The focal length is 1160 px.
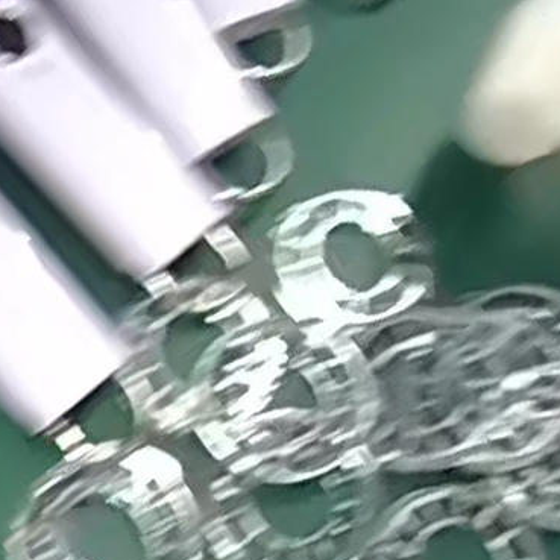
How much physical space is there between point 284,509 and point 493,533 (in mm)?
72

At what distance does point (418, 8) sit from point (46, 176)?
0.653 ft

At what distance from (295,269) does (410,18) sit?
0.15 meters

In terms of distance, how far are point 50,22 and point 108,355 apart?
0.421 ft

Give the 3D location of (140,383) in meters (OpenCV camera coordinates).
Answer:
(-0.048, 0.035, 0.396)

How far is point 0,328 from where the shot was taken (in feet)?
1.26

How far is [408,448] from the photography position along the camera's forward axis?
40.7 centimetres

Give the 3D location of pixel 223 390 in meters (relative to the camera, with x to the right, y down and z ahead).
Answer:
(-0.020, 0.039, 0.407)

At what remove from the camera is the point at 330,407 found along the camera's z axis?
411mm

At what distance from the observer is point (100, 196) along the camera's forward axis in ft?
1.36

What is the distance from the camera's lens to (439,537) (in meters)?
0.40

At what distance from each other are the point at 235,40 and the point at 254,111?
0.118ft

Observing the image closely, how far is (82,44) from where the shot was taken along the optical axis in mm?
427

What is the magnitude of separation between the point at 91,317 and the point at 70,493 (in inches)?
2.39

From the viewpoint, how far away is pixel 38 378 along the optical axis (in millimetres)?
383

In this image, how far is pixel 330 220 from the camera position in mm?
445

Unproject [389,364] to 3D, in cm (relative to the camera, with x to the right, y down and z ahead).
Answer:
(3.9, 3.1, 42.6)

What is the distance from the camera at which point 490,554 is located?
40.8 cm
